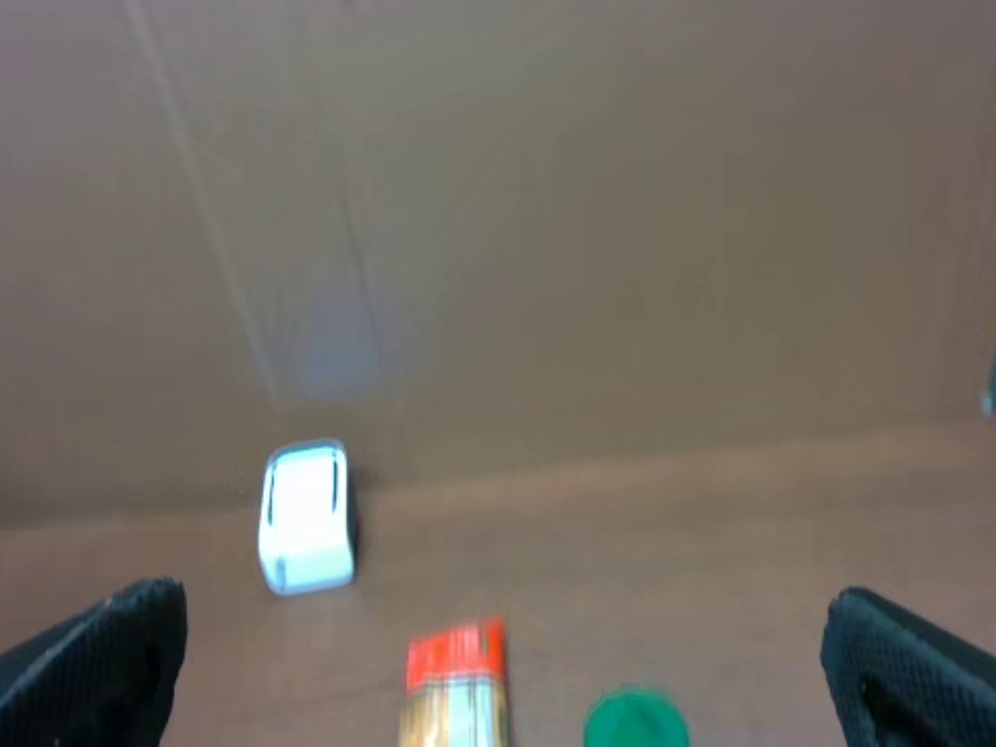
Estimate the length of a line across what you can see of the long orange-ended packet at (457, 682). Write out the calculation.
Real span ≈ 7.9 cm
Endpoints: (407, 682), (503, 682)
Span in pixels = 503 − 407 = 96 px
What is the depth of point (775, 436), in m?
0.778
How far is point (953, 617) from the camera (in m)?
0.550
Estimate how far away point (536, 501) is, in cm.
77.1
